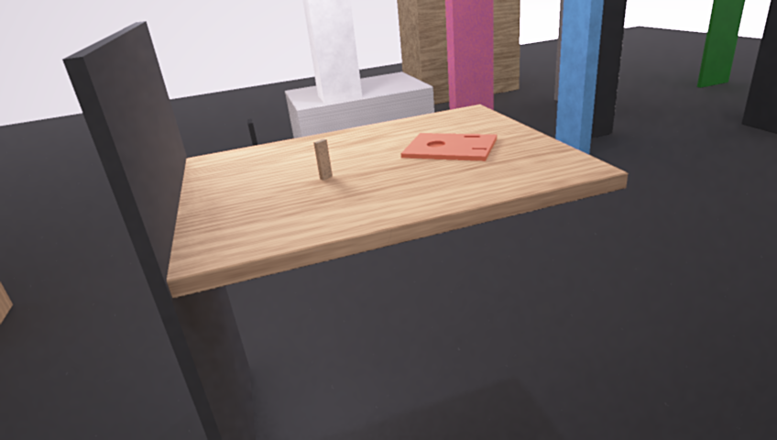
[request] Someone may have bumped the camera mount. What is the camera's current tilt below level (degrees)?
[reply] 27°
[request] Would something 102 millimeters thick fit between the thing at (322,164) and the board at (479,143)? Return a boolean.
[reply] True
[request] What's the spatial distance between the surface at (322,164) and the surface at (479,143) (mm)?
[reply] 320 millimeters
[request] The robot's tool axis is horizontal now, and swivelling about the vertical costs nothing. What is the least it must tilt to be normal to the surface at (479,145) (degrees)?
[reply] 90°
